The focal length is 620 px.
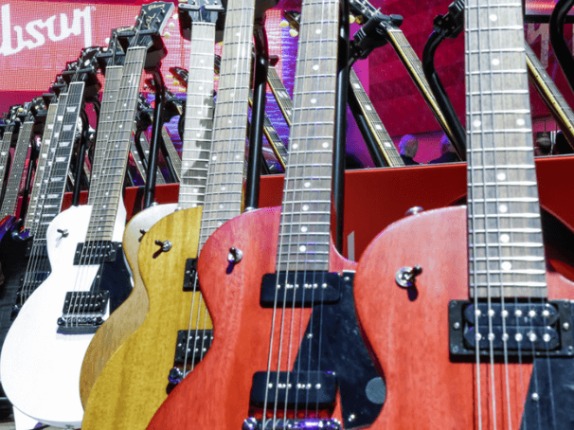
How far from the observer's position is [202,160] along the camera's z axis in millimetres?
2431

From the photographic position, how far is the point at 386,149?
10.1 feet

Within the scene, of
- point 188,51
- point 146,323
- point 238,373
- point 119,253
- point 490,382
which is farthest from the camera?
point 188,51

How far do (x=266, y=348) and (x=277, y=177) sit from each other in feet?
5.59

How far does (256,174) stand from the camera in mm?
2253

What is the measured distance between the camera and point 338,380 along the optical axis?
1276mm

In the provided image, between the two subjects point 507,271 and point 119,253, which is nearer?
point 507,271

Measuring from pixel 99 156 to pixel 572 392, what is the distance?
2.57m

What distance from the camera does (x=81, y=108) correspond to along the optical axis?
12.9 feet

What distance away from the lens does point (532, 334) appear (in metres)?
1.06

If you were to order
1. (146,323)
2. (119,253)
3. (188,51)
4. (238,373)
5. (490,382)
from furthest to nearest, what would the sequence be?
1. (188,51)
2. (119,253)
3. (146,323)
4. (238,373)
5. (490,382)

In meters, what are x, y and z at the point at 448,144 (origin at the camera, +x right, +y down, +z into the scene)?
(1.25, -0.55, 4.85)

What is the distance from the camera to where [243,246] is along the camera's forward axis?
1455 mm

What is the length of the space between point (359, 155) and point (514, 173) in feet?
13.2

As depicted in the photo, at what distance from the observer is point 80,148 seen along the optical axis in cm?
407

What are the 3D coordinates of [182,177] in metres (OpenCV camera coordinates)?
(-0.40, -0.14, 2.37)

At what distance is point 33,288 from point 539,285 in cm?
247

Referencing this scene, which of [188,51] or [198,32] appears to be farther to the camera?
[188,51]

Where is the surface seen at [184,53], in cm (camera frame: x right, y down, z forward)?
(-149, -235, 901)

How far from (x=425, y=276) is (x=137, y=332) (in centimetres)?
105

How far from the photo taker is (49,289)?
248cm

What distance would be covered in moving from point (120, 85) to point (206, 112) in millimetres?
740

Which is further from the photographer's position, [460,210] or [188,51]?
[188,51]
